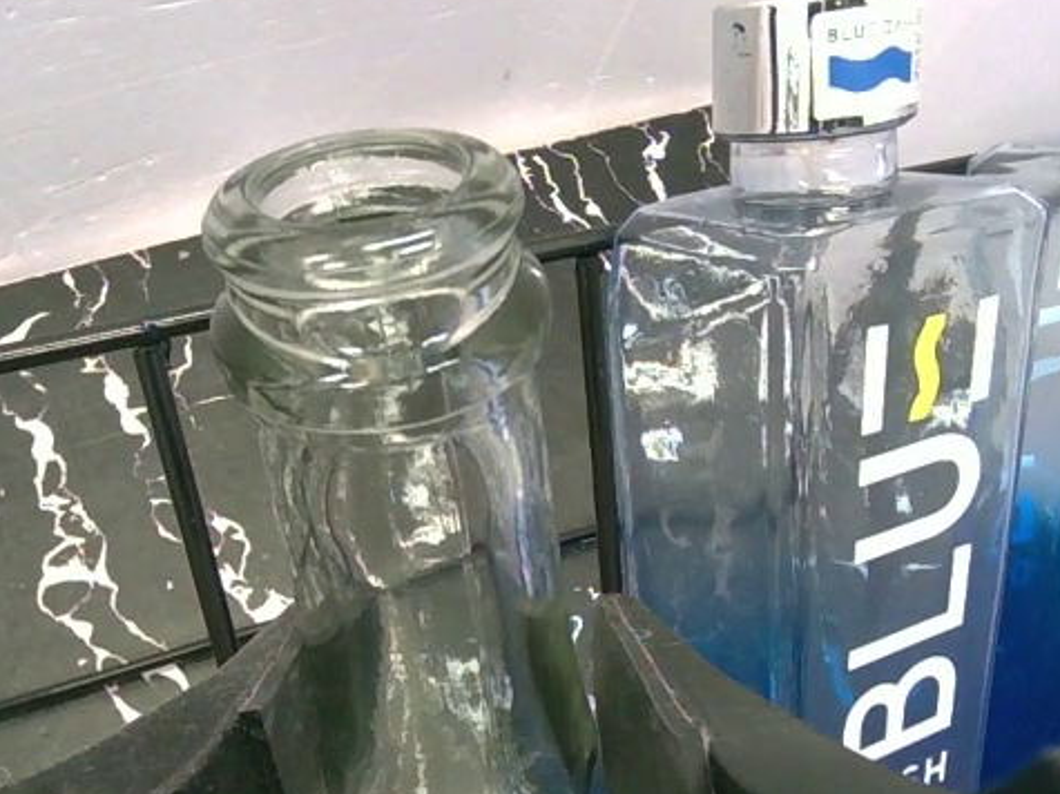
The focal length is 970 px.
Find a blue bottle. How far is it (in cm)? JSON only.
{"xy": [815, 355], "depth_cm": 15.6}
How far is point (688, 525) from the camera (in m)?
0.192
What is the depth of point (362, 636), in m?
0.128
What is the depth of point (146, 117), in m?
0.366
